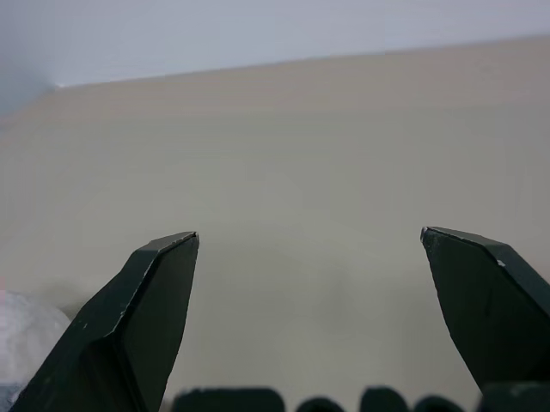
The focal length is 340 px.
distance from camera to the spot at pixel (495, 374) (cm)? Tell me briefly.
The spot at pixel (495, 374) is at a depth of 7.1 centimetres.
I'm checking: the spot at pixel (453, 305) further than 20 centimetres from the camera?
no
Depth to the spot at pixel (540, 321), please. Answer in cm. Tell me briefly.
The spot at pixel (540, 321) sits 6.0 centimetres from the camera.
